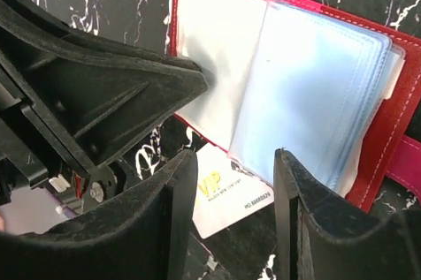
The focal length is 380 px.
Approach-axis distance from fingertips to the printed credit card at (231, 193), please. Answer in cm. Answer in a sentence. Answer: Only counting the approach direction, the printed credit card at (231, 193) is forward of the fingertip plane by 3.8 centimeters.
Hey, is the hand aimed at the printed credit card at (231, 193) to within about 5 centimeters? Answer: No.
